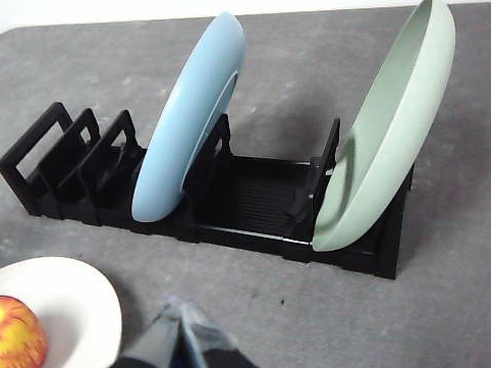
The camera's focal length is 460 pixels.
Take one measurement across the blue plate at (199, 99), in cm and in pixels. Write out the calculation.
Physical size ≈ 18.0 cm
Edge pixels: (139, 220), (238, 22)
Size in the image = √((238 - 139)² + (220 - 22)²) = 221 px
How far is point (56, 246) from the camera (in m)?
0.499
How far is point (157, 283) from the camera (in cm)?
43.2
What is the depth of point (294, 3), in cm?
72.8
